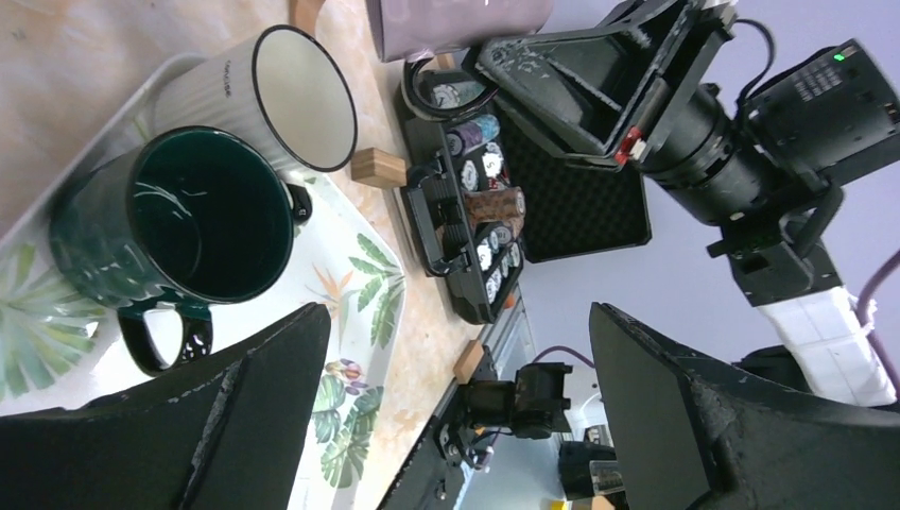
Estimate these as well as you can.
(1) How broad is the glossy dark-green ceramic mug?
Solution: Looks like 110 mm.
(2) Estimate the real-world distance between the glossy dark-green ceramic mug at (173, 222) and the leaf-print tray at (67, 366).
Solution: They're about 94 mm apart.
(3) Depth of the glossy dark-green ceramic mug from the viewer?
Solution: Roughly 281 mm from the viewpoint.
